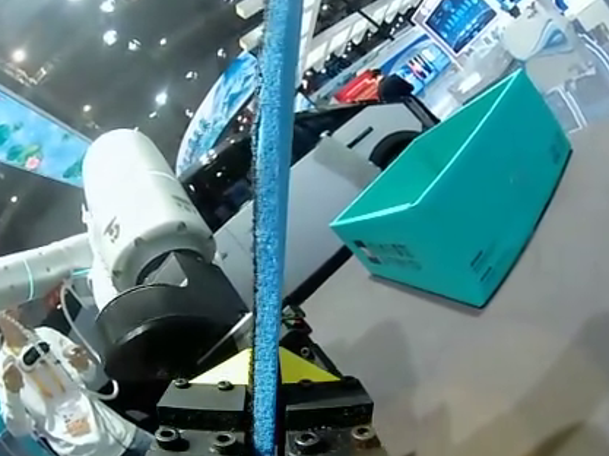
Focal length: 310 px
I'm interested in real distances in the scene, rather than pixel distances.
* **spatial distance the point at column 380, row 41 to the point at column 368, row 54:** 2.4 feet.
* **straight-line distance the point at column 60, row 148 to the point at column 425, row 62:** 27.8 feet.
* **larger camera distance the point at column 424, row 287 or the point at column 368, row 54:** The point at column 368, row 54.
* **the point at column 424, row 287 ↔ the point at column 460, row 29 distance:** 23.6 feet.
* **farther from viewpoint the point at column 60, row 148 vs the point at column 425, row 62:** The point at column 425, row 62.
